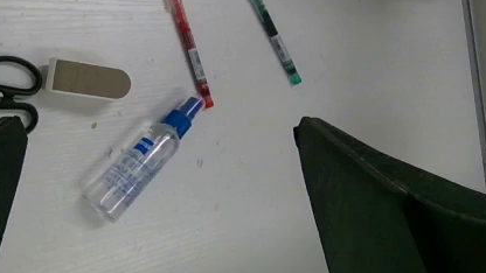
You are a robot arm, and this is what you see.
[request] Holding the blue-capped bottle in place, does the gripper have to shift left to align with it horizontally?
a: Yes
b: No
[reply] a
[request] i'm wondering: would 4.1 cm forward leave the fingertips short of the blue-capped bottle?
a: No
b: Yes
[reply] b
